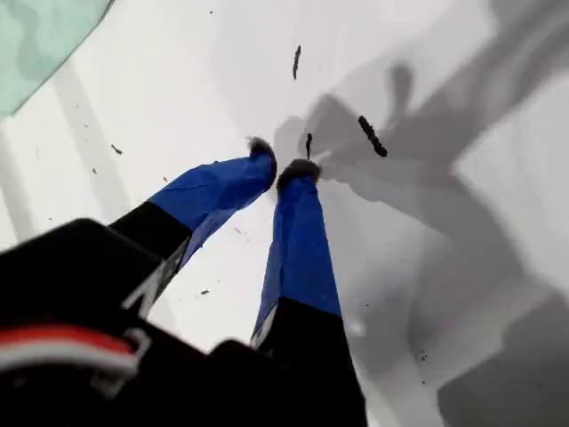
- nearer the camera, point (456, 286) or point (181, 118): point (456, 286)
- point (382, 236) distance from viewpoint: 0.171 m
- point (250, 87) depth (from camera): 0.194 m
